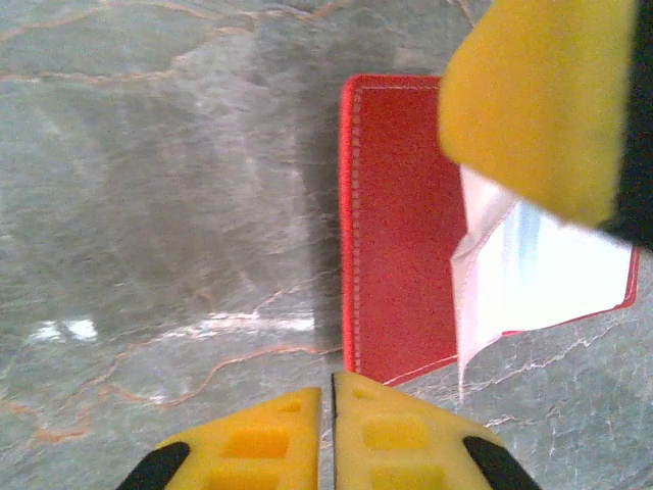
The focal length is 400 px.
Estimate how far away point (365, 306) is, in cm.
13.2
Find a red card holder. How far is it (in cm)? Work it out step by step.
Pixel: (402, 206)
Edge pixels: (403, 76), (403, 381)
Apparent size = 381 - 76 = 305 px
Real size ≈ 10.4 cm
Distance from the camera = focal length * real size / apparent size = 400 * 10.4 / 305 = 13.6 cm
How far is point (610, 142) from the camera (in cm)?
3.9
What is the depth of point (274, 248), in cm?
13.0
